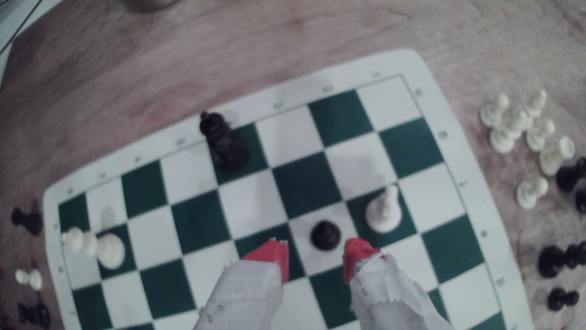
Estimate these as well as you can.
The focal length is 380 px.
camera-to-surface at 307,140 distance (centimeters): 25.6
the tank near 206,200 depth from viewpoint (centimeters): not in this picture
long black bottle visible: false
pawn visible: true
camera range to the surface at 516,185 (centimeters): 23.6
